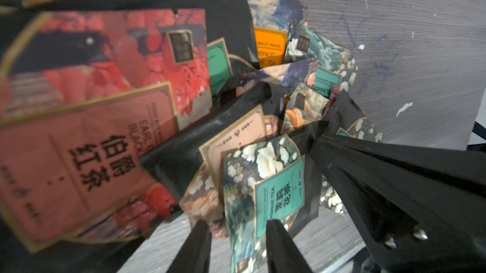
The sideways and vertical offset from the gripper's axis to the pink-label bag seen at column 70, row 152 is 4.7 centimetres to the left and 5.7 centimetres up.
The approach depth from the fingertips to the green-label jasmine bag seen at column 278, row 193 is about 1.4 centimetres.
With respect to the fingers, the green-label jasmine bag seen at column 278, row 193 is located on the right.
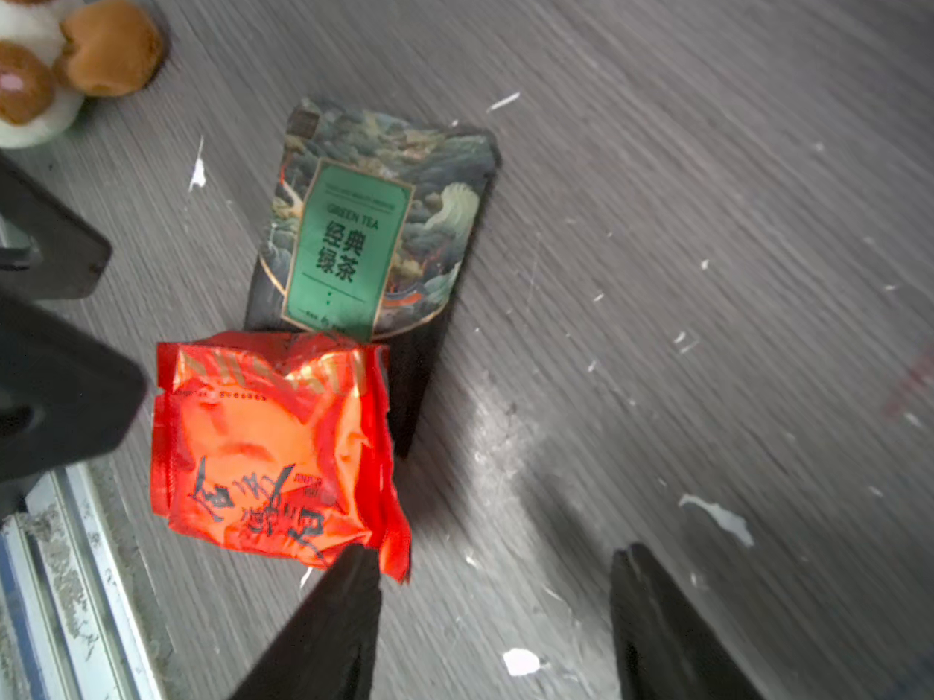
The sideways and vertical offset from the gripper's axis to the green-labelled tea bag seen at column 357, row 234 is 4.5 centimetres to the left and 3.5 centimetres up.
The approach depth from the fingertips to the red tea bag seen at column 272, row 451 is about 3.6 centimetres.
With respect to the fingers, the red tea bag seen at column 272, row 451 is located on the left.
